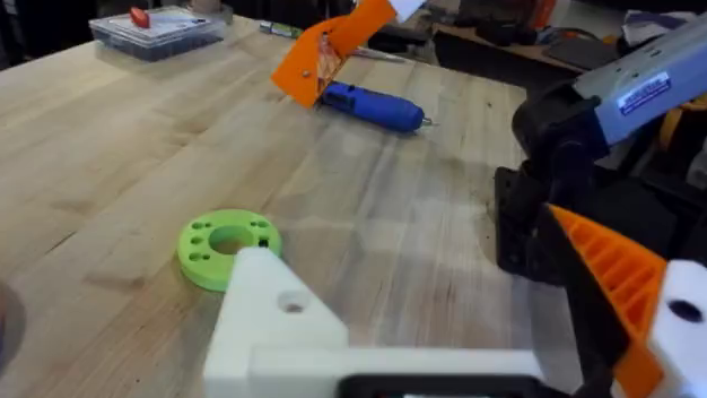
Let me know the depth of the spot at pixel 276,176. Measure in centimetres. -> ~48.1 cm
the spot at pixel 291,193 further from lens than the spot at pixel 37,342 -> yes
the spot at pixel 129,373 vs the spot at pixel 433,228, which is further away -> the spot at pixel 433,228
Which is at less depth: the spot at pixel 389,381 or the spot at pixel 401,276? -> the spot at pixel 389,381
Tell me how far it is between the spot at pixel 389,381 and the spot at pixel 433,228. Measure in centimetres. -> ~38.3 cm
